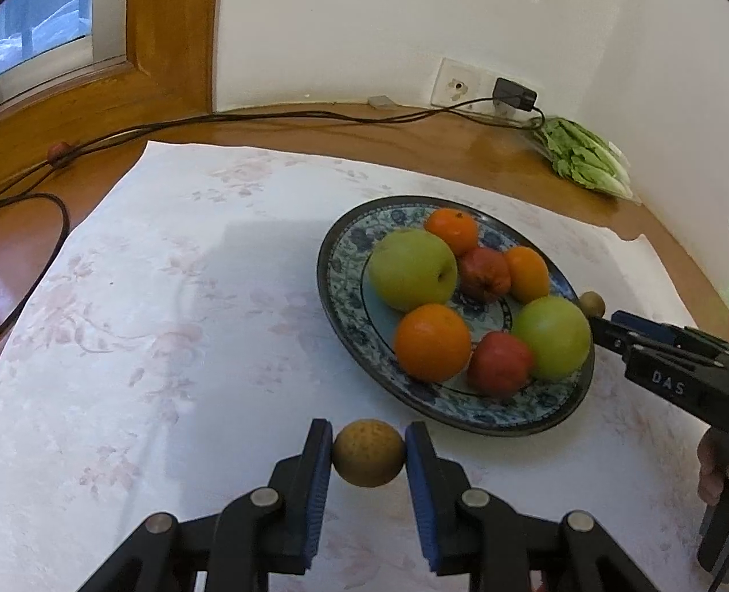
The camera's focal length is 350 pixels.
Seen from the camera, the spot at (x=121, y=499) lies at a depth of 10.0 cm.
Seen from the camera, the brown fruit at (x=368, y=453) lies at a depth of 10.2 cm.
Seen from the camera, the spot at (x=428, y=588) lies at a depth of 10.2 cm.
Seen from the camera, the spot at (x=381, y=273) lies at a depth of 16.7 cm.
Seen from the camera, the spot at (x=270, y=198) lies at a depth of 24.5 cm.
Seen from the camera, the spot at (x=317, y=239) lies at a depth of 22.2 cm.
